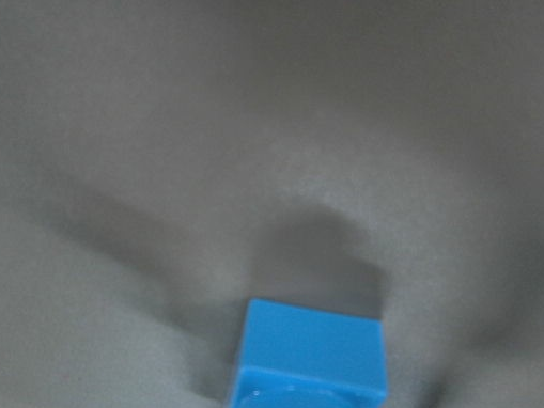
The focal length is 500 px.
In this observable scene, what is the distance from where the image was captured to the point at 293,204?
10.1 centimetres

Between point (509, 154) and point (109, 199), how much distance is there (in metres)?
0.08

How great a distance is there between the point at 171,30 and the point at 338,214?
1.87 inches

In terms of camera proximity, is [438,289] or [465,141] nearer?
[465,141]

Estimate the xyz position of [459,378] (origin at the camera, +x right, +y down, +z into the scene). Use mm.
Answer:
(52, 49, 138)

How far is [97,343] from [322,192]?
8.4 cm

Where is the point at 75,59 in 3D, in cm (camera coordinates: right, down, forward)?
(-3.3, -2.4, 8.4)

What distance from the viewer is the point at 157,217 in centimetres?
10.7

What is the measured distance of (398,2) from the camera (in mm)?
74

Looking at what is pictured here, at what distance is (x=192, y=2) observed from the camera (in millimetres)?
76

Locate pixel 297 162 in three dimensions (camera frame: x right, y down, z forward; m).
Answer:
(0.005, -0.008, 0.094)

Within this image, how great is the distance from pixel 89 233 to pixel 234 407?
0.05m

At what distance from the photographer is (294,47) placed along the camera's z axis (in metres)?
0.08

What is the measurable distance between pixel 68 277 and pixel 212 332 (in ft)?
0.13

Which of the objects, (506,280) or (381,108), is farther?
(506,280)

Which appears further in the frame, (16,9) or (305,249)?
(305,249)

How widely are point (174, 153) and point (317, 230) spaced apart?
0.03 meters

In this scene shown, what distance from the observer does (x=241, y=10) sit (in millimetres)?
76

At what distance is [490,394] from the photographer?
0.467ft

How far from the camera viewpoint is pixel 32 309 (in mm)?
133

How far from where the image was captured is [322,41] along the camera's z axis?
79 millimetres
